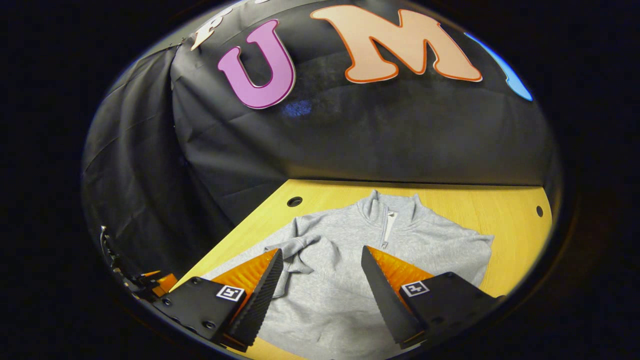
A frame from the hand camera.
Measured from the camera, the closer of the grey zip-neck sweatshirt located at (430, 240) and the wall located at (307, 150) is the grey zip-neck sweatshirt.
A string stretched from the wall located at (307, 150) to pixel (226, 221) would measure 65.5 centimetres.
The additional distance from the camera to pixel (332, 151), beyond pixel (355, 239), is 12.7 centimetres.
The depth of pixel (342, 271) is 26.0 centimetres.
Pixel (226, 221) has a depth from the camera of 76.2 centimetres.
The camera sees pixel (266, 154) at a depth of 56.9 centimetres.
